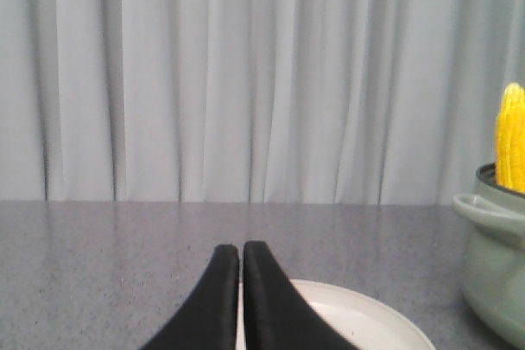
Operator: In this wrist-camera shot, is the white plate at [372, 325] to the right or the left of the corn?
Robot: left
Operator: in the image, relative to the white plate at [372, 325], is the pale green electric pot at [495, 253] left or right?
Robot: right
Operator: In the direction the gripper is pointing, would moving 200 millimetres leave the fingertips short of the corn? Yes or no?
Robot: yes
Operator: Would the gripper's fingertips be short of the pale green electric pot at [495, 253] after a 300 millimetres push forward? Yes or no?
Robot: no
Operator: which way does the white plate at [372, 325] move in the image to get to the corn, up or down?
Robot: up
